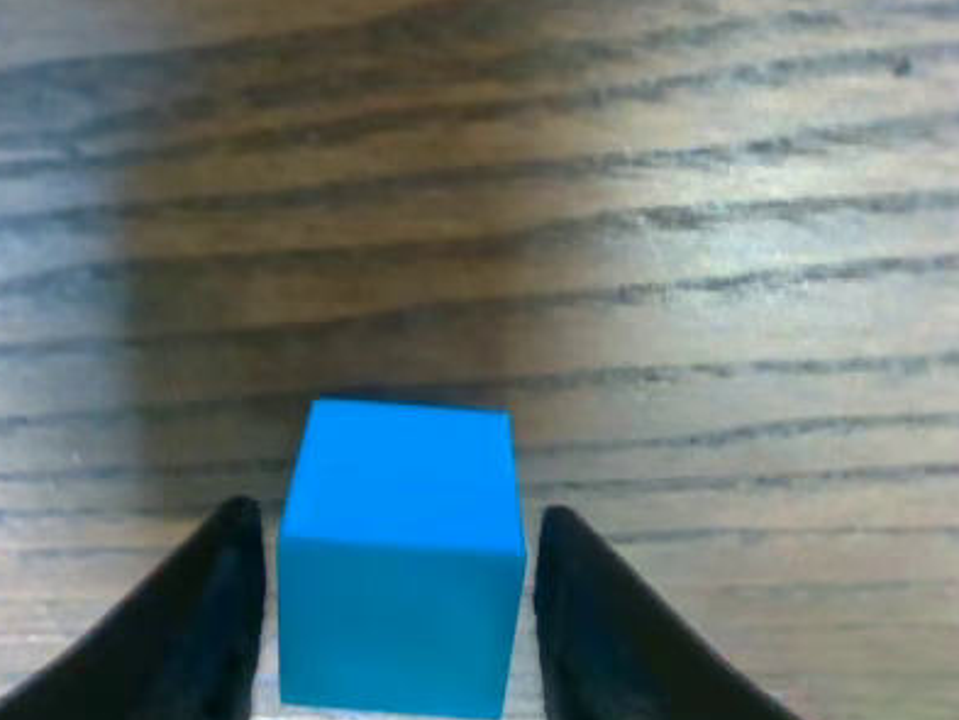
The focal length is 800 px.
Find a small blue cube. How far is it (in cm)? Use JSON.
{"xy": [401, 538], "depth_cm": 8.1}
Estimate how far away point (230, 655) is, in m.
0.082
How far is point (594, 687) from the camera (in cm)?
7.3
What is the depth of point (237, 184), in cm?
9.3
